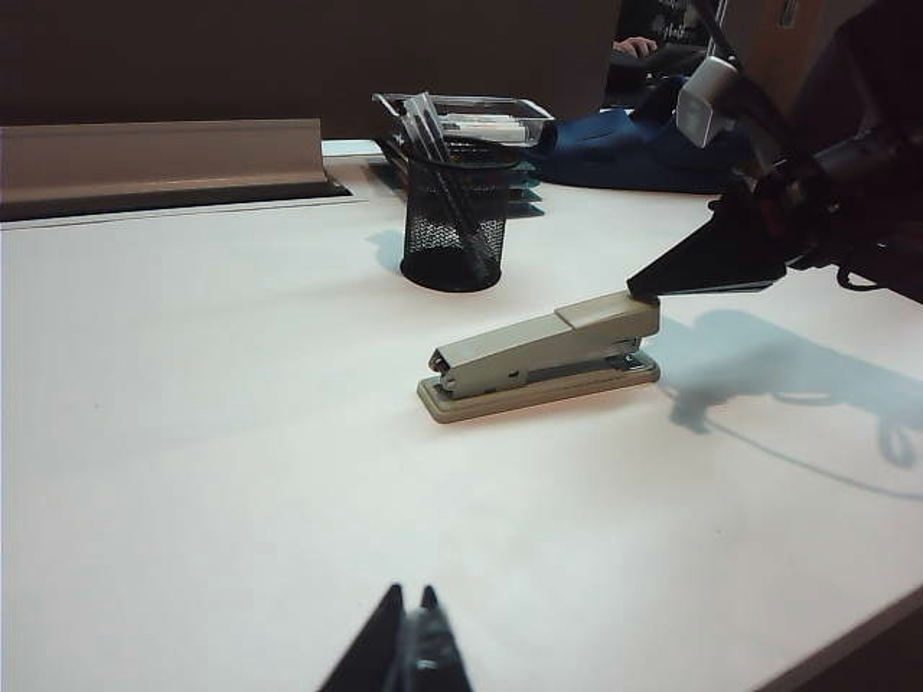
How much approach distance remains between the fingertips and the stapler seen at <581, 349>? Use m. 0.277 m
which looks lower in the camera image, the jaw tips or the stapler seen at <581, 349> the jaw tips
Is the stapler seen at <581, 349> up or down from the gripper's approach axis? down
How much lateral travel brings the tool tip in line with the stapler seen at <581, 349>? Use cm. right by 7.1 cm
